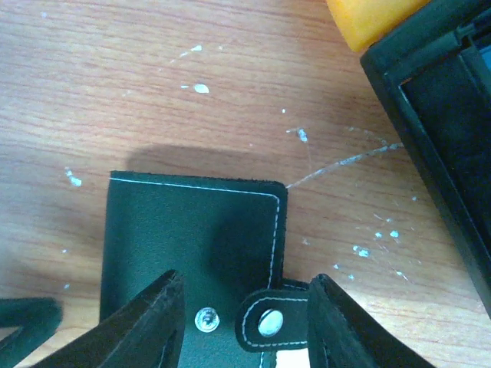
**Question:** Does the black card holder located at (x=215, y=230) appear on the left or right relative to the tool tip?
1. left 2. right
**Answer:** 1.

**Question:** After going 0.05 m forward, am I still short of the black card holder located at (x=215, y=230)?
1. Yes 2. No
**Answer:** 2.

